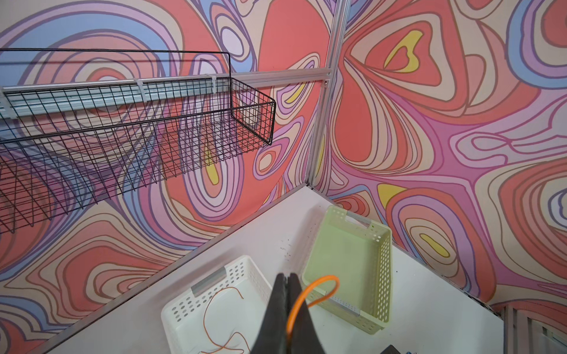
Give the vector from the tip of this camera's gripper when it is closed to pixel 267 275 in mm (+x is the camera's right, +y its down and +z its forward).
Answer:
(-49, 223, 474)

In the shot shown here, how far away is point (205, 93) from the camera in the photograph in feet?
1.367

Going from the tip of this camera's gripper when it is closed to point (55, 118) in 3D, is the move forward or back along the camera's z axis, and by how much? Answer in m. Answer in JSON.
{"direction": "forward", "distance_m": 0.218}

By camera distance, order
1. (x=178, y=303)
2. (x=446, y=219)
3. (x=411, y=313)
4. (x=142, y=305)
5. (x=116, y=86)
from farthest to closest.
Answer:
(x=446, y=219), (x=411, y=313), (x=142, y=305), (x=178, y=303), (x=116, y=86)

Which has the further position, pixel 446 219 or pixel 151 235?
pixel 446 219

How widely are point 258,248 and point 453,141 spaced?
628 millimetres

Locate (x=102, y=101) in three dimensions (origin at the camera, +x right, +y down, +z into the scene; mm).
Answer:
(-285, -106, 309)

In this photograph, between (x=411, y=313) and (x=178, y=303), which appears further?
(x=411, y=313)

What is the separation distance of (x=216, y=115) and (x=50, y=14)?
10.93 inches

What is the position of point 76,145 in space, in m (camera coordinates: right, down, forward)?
(-0.363, -0.046, 0.343)

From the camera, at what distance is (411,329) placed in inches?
19.58

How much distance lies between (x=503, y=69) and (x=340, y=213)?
1.702 feet

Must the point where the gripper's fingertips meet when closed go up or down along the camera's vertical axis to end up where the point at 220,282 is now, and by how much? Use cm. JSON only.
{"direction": "down", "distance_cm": 20.2}

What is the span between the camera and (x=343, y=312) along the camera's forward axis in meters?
0.478

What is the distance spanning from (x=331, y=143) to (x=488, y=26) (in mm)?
499

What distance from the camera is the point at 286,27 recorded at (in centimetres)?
53.4

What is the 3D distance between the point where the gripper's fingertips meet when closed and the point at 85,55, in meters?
0.441

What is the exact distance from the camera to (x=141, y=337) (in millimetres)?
438

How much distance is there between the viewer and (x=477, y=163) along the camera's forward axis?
51.3cm

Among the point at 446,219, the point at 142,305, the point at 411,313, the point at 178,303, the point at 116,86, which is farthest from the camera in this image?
the point at 446,219

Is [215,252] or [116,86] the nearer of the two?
[116,86]

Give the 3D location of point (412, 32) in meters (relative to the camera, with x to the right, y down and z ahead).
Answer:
(0.335, -0.347, 0.520)

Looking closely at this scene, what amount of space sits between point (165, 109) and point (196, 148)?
114mm

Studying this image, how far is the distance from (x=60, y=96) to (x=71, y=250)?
30.1cm

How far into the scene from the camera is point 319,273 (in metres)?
0.585

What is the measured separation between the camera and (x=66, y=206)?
368mm

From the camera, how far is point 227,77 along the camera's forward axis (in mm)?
433
